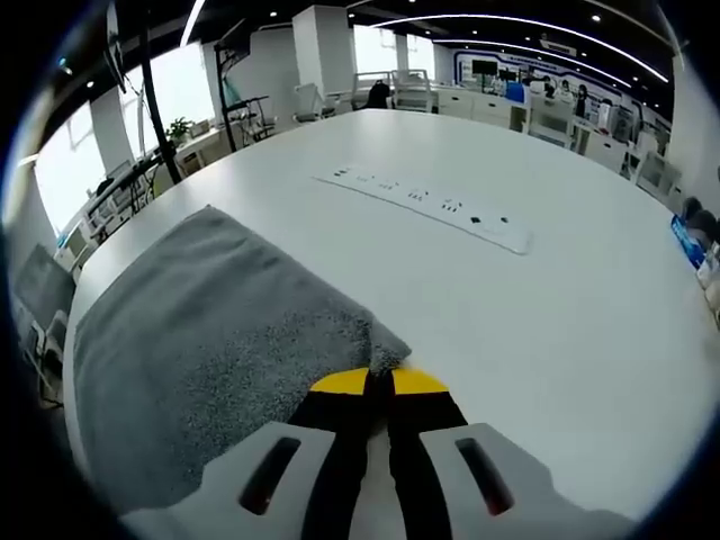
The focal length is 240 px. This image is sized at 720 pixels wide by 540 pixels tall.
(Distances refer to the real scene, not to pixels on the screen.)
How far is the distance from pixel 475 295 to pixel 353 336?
0.291 ft

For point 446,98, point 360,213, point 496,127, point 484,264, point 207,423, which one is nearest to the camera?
point 207,423

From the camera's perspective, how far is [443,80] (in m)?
4.848

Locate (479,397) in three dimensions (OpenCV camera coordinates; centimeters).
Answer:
(5.9, 7.4, 10.6)

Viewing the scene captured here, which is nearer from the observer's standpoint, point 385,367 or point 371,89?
point 385,367

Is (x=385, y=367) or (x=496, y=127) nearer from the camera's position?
(x=385, y=367)

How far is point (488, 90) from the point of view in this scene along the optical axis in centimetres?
391.5

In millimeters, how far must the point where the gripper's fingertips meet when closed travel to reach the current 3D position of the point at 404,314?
34

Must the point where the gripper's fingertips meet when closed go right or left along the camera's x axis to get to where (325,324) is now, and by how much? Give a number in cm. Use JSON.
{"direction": "left", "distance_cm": 3.9}

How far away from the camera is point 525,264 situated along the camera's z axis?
0.563ft

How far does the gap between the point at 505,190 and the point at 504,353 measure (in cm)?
22.4

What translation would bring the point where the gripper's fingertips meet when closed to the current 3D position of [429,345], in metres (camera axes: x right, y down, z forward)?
(0.022, -0.006, 0.006)

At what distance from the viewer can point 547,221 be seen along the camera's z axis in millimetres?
214

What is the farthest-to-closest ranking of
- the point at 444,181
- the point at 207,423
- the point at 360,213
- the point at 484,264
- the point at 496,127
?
1. the point at 496,127
2. the point at 444,181
3. the point at 360,213
4. the point at 484,264
5. the point at 207,423

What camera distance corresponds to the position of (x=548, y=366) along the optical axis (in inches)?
4.30

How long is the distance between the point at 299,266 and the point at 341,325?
0.211 feet

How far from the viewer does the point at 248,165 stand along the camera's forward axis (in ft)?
1.413

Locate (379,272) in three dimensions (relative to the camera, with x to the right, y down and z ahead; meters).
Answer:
(0.005, 0.007, 0.179)

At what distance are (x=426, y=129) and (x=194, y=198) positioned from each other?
0.537m

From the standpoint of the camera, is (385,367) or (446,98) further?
(446,98)

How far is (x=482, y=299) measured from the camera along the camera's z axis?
15.3 centimetres

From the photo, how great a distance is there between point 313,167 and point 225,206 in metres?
0.153

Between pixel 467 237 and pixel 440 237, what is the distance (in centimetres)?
2.5

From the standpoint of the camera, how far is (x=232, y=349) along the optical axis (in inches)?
4.97

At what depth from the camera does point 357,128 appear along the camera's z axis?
54.7 centimetres

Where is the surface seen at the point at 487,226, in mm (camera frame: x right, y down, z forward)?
(112, -35, 211)

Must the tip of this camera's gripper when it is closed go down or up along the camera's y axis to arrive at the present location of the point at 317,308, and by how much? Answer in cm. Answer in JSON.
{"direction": "up", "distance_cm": 2.6}
